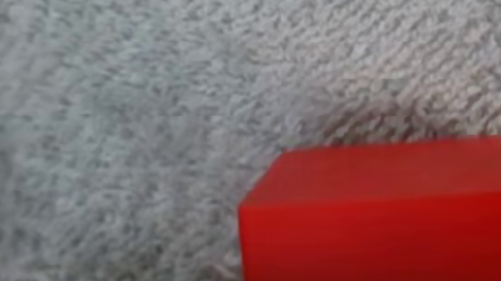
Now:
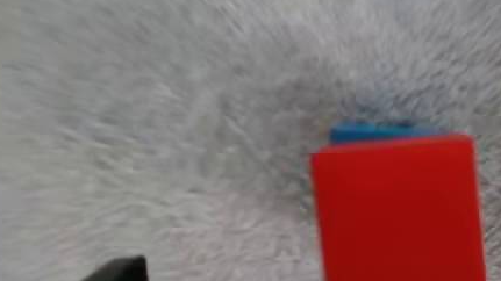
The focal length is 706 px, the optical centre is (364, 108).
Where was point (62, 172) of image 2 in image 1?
out of view
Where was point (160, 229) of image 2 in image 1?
out of view
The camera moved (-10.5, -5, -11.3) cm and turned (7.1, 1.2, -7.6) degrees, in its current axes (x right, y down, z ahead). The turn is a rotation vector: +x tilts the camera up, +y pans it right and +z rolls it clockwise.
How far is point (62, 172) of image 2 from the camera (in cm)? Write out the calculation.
Same point in image 1: out of view, so can't triangulate
Estimated depth ≈ 23.2 cm
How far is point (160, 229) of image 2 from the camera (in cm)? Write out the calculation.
Same point in image 1: out of view, so can't triangulate
Estimated depth ≈ 23.4 cm
